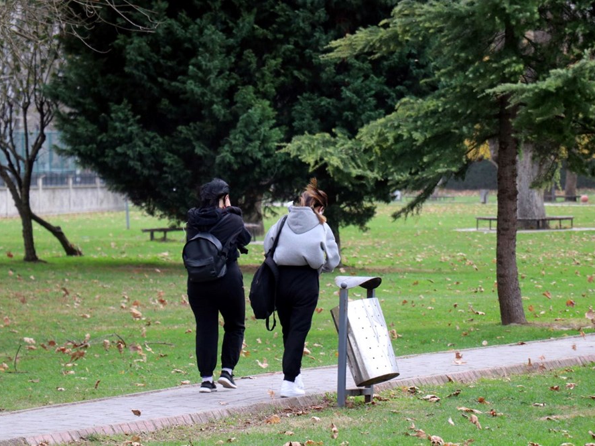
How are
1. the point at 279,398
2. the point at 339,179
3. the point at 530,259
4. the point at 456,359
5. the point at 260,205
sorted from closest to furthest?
the point at 279,398 → the point at 456,359 → the point at 339,179 → the point at 530,259 → the point at 260,205

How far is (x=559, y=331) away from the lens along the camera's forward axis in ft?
78.9

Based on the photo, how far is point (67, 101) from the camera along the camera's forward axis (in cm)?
4158

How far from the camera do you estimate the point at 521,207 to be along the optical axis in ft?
227

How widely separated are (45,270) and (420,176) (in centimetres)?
1868

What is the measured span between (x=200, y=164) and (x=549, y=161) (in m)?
16.0

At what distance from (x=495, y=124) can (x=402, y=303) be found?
6.80 m

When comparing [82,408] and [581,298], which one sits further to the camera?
[581,298]

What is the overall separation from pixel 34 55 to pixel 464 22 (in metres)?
24.8

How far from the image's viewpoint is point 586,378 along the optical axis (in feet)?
56.5

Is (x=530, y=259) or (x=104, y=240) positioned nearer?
(x=530, y=259)

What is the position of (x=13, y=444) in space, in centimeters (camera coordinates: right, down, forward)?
(-189, 147, 1251)

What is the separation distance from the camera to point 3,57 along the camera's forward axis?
43.8m

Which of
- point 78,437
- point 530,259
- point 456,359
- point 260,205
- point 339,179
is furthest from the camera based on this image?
point 260,205

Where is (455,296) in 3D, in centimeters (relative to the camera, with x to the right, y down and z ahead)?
(276, 128, 3278)

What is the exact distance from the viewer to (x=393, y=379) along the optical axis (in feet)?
55.2

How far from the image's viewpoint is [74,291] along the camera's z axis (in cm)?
3523

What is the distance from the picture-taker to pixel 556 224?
7206 centimetres

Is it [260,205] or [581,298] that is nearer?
[581,298]

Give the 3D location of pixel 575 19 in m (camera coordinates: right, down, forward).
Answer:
(3.51, -2.56, 23.74)

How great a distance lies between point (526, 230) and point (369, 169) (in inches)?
1183

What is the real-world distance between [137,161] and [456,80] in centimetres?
1755

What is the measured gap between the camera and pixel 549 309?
29.0 metres
